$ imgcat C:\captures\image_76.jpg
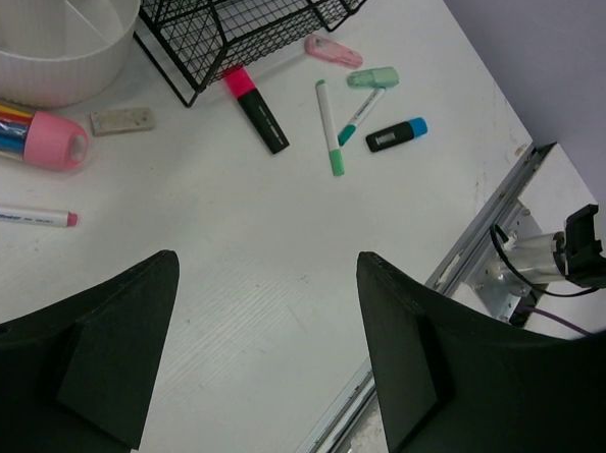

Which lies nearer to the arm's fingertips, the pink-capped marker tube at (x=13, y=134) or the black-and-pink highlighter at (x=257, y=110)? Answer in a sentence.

It's the pink-capped marker tube that's closer.

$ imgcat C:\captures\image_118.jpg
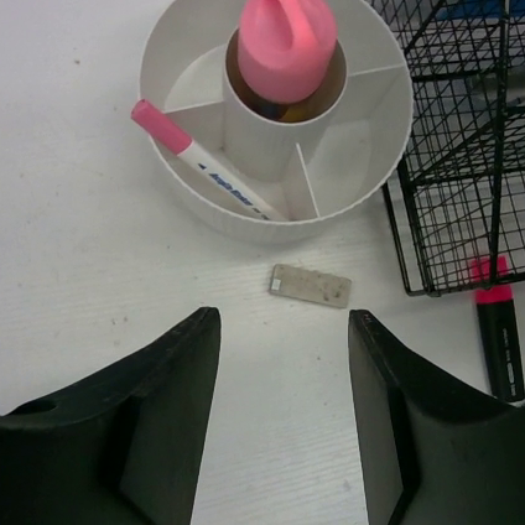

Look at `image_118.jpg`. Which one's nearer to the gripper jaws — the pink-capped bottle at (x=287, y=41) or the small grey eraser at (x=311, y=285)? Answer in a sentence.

The pink-capped bottle is the nearer one.

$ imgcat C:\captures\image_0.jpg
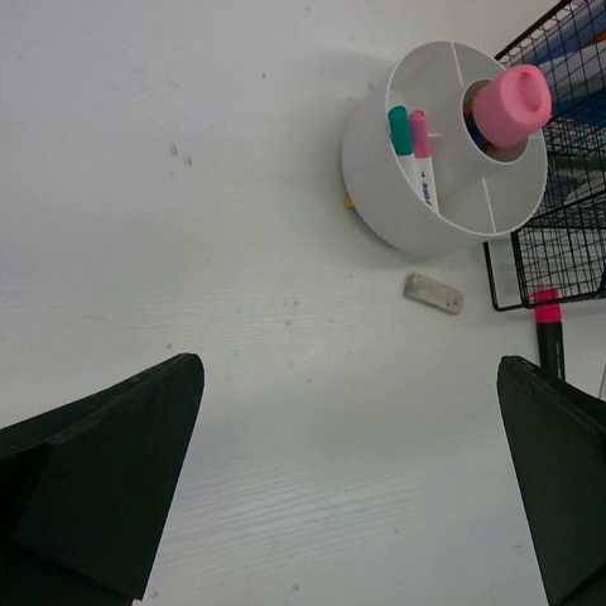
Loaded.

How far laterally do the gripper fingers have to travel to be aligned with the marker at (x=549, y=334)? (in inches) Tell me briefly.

7.1 inches to the right, approximately.

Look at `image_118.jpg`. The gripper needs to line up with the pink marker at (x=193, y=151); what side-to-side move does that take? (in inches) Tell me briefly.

Best guess: 2.0 inches to the left.

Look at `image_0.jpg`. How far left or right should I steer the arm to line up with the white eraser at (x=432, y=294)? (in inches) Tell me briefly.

2.4 inches to the right, approximately.

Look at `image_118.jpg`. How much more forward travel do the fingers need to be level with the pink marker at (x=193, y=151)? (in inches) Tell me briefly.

Approx. 4.7 inches.

